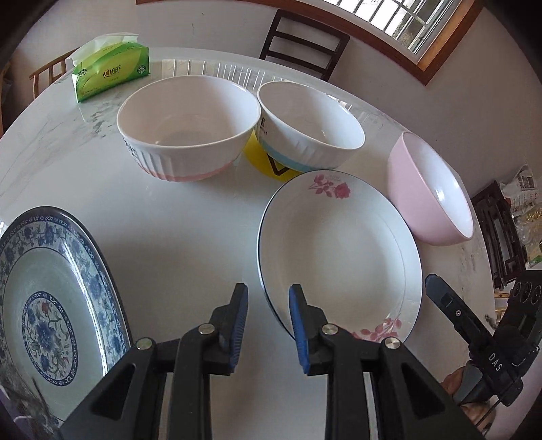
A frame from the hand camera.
**Judge whether the point at 269,221 lies more than 7.5 cm away from the camera. Write 1 for yes and 0 for no.**
1

**Work out how far the point at 313,172 is from the camera's viewpoint. Give it in cm. Reply in plain English.**
Around 17.3 cm.

**How far apart are the point at 305,253 and the point at 399,78 in real space, point to point, in cm? Reply in plain English.**
They're about 115.0 cm apart.

**If I'm looking through this camera, how far away is the point at 305,253, in cm? Reply in plain English.**
17.1 cm.

